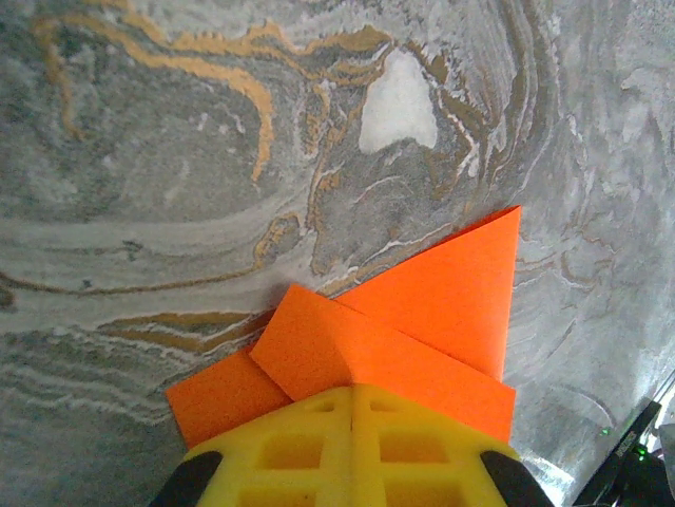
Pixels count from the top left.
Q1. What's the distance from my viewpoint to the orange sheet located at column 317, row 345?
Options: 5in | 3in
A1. 3in

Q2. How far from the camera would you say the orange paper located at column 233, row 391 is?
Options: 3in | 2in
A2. 3in

